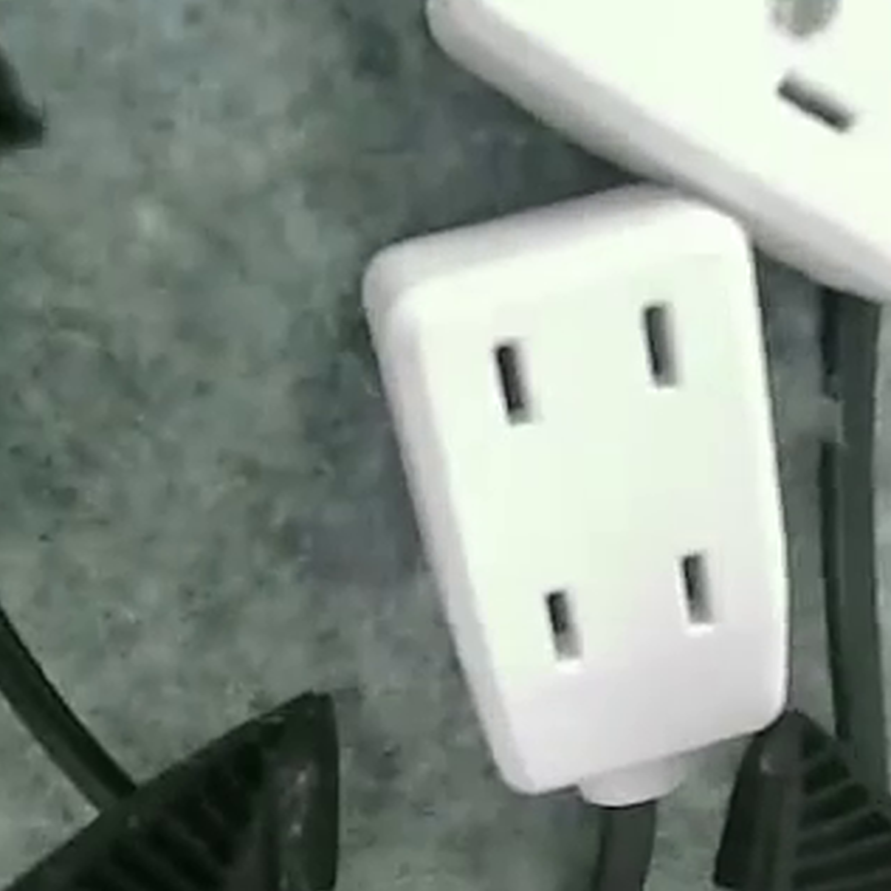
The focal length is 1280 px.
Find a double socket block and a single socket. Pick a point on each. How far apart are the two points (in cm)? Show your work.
Double socket block: at (601, 475), depth ≈ 11.3 cm
Single socket: at (771, 29), depth ≈ 10.4 cm
Gap across the image ≈ 3.8 cm
Depth gap = 11.3 - 10.4 = 0.9 cm
Total distance = √(gap across the image² + depth gap²) = √(3.8² + 0.9²) = 3.9 cm
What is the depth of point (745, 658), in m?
0.121
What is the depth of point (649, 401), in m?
0.111
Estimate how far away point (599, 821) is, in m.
0.146
